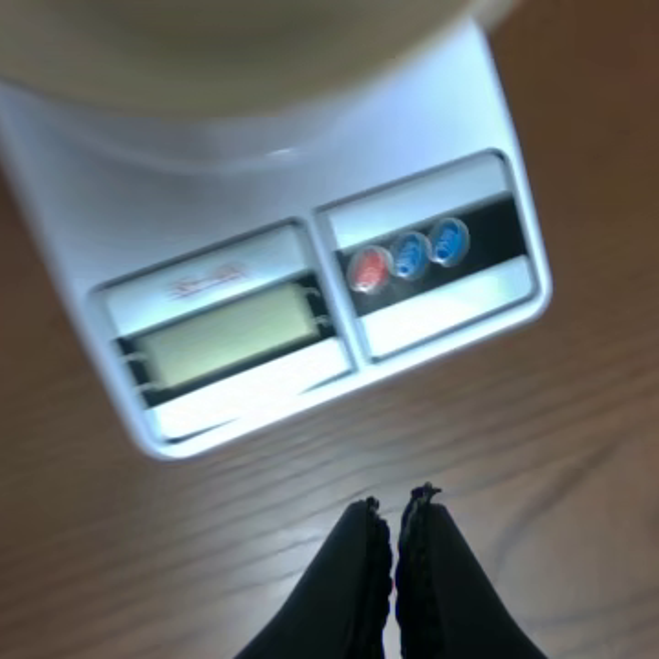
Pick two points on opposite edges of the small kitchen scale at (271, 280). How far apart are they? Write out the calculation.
Actual size: about 15.2 cm
Opposite edges: (51, 277), (502, 97)
Apparent size = sqrt((502 - 51)^2 + (277 - 97)^2) = 486 px
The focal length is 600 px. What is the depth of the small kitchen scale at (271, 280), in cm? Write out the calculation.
Depth = focal length * actual size / apparent size = 600 * 15.2 / 486 = 18.8 cm
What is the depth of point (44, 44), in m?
0.117
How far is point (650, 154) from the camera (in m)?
0.239
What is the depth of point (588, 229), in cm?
23.5
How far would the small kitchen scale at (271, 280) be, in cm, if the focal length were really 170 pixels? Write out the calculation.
Depth = focal length * actual size / apparent size = 170 * 15.2 / 486 = 5.3 cm
